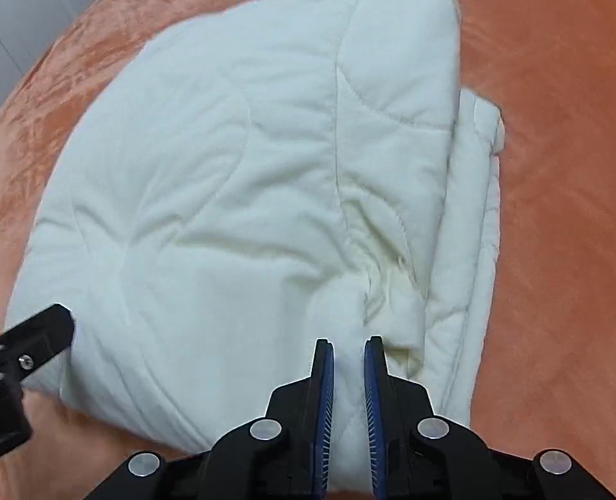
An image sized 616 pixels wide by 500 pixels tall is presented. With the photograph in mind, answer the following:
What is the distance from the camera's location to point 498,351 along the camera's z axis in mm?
188

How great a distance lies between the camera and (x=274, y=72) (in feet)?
0.54

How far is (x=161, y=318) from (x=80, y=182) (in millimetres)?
102

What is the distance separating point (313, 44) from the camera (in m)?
0.17

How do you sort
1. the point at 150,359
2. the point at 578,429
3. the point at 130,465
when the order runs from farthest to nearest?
the point at 578,429 > the point at 150,359 > the point at 130,465

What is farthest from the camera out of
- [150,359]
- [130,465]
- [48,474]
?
[48,474]

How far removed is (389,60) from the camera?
0.503 ft

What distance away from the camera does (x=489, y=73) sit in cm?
29.0

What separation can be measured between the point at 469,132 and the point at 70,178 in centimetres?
20.8

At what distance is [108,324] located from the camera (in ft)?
0.46

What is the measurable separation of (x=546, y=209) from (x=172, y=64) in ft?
0.80

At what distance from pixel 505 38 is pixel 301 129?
0.30 metres

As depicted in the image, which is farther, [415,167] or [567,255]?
[567,255]

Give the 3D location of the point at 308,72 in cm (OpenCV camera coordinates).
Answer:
(-0.1, -7.6, 15.9)

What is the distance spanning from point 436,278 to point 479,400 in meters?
0.09

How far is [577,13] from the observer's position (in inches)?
12.67

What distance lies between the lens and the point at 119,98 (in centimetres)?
20.3

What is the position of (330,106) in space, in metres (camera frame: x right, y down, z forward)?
(0.008, -0.057, 0.150)

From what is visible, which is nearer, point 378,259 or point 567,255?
point 378,259

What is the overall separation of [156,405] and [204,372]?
2.5cm

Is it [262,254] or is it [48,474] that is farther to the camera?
[48,474]

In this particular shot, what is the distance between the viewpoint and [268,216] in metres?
0.14

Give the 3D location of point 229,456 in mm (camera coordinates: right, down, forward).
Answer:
(-16, 40, 68)
